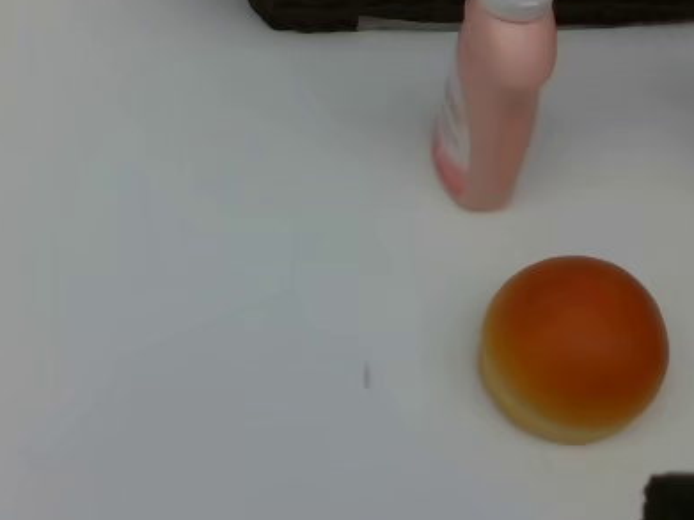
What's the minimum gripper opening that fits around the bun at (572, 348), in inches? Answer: 2.6 inches
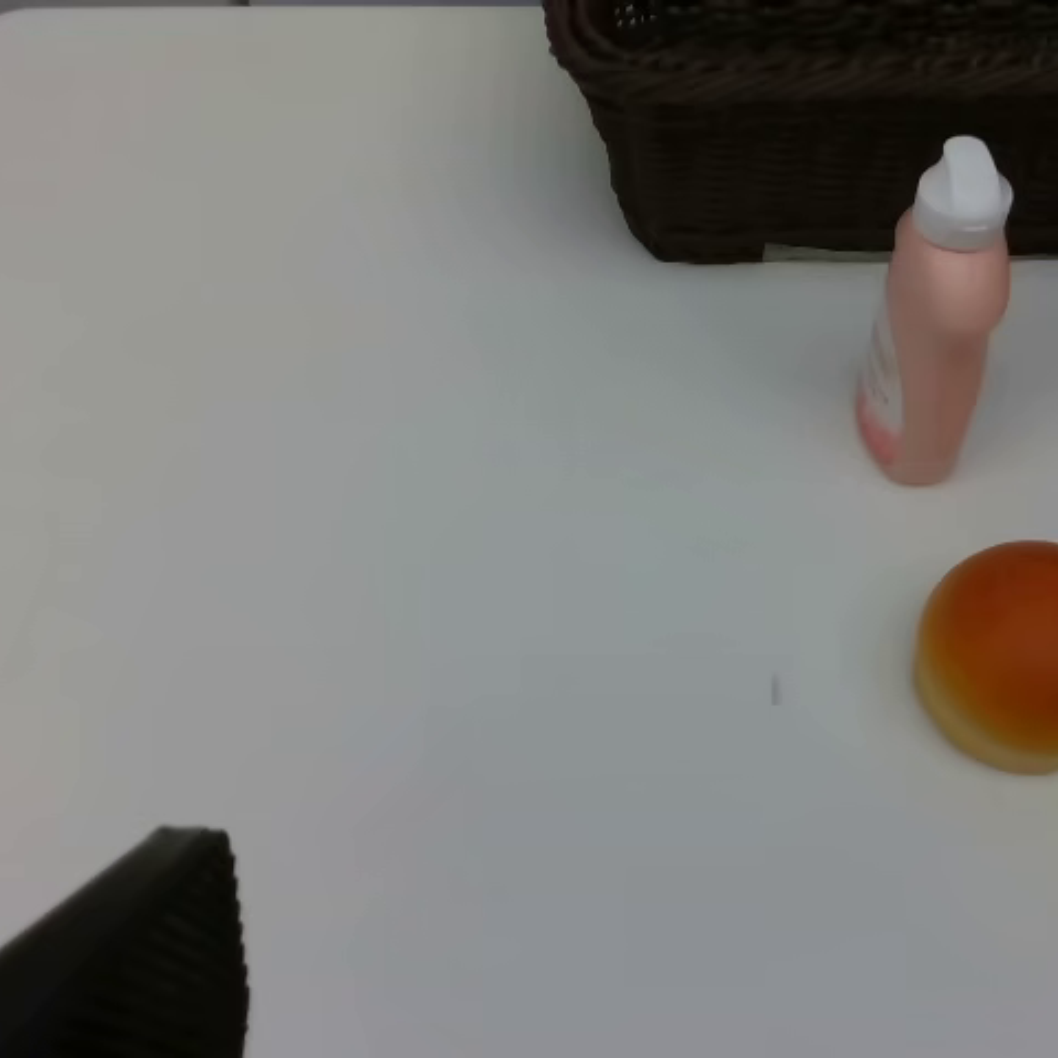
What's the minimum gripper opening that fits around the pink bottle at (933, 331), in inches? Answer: 1.5 inches
